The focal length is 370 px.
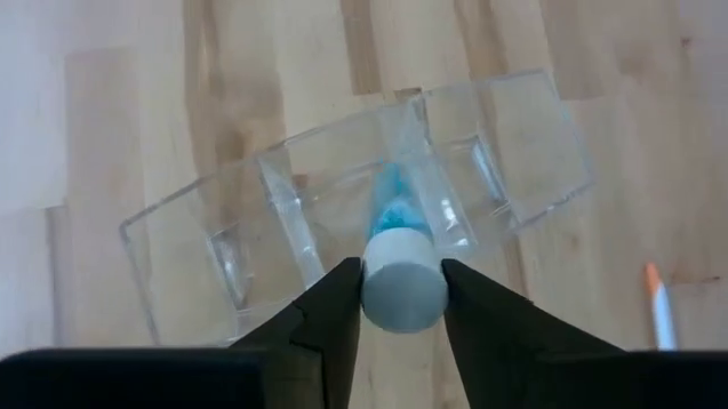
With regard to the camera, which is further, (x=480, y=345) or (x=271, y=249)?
(x=271, y=249)

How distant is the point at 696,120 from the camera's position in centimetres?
23.5

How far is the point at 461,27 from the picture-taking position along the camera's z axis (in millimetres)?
239

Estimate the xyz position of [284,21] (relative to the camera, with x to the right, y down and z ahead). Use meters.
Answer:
(-0.051, -0.117, 0.237)

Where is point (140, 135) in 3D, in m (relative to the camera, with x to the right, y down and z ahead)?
(-0.136, -0.042, 0.225)

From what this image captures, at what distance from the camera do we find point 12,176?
0.219 m

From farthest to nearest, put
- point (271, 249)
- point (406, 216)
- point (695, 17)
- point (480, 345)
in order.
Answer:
1. point (695, 17)
2. point (271, 249)
3. point (406, 216)
4. point (480, 345)

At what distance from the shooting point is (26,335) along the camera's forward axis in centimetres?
20.8

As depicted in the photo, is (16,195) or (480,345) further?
(16,195)

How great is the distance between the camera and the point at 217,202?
220mm

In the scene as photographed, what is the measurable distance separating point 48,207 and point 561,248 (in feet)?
1.006

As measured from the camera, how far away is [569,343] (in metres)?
0.059

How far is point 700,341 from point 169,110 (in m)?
0.349

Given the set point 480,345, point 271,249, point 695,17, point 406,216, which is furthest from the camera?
point 695,17

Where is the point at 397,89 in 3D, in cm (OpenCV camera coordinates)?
(2.1, -7.2, 23.3)

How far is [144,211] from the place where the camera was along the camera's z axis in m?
0.219

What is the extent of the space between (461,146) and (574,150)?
0.072 m

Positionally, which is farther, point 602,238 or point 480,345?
point 602,238

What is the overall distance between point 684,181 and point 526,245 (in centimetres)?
11.1

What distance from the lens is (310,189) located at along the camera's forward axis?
0.223 meters

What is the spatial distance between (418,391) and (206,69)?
0.232m

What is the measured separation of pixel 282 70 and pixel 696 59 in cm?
27.0

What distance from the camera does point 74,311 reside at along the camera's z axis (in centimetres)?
21.0
